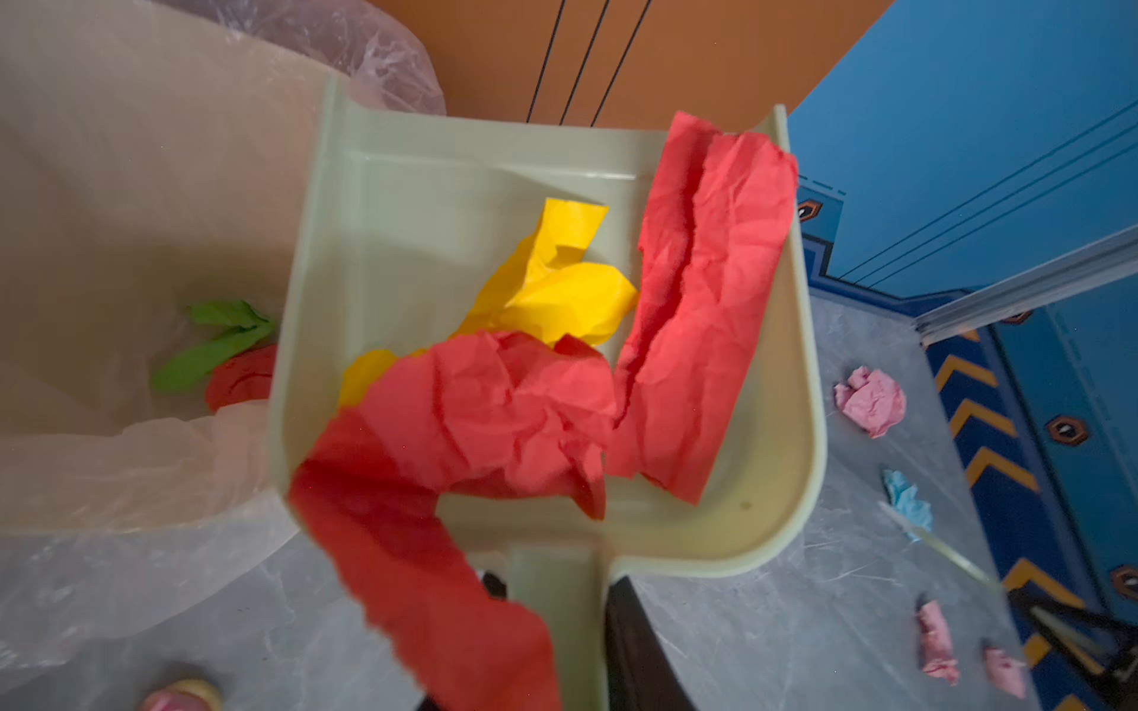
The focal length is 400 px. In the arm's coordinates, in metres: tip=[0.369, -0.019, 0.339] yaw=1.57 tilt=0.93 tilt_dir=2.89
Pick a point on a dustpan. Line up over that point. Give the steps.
Dustpan: pixel (428, 191)
Where the gripper would land: (551, 578)
Gap right in the image: about -0.039 m
Gap up in the image: about 0.100 m
Image right, in the arm's axes = (cos(yaw), sin(yaw)) = (cos(1.57), sin(1.57)) = (0.001, 1.000)
Image up, in the arm's axes = (-sin(yaw), cos(yaw)) = (-1.000, 0.001)
Move = gap right * image right + gap up * image up = -0.039 * (0.001, 1.000) + 0.100 * (-1.000, 0.001) = (-0.100, -0.039) m
New position = tip + move = (0.369, -0.019) + (-0.100, -0.039) = (0.269, -0.058) m
Distance to move = sqrt((-0.100)^2 + (-0.039)^2) = 0.107 m
Lined up before the move (within 0.02 m)? 0.107 >= 0.02, so no
